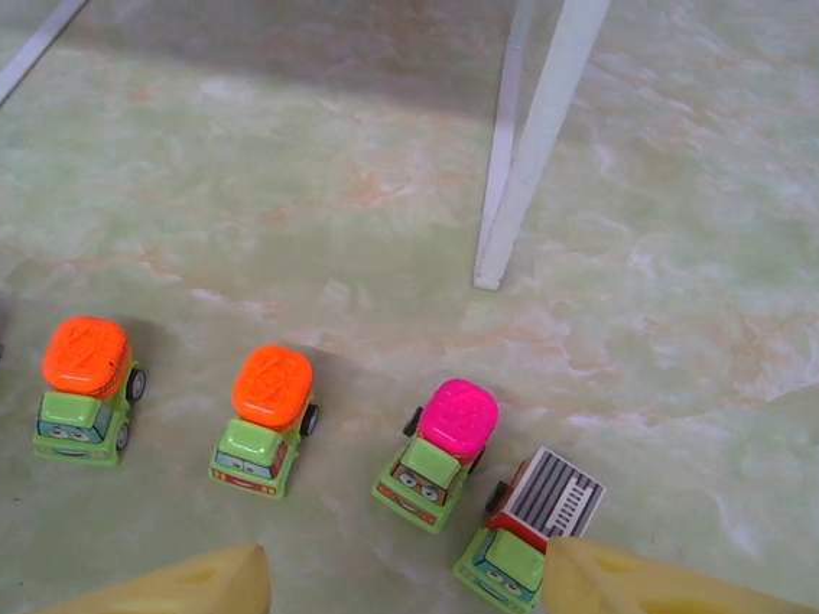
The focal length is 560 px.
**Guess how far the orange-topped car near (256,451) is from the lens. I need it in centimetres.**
19.5cm or so.

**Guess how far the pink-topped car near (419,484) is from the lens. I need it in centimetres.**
19.8cm or so.

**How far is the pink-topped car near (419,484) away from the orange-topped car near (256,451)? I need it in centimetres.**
5.8cm or so.

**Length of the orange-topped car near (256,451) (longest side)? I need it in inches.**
Maybe 2.1in.

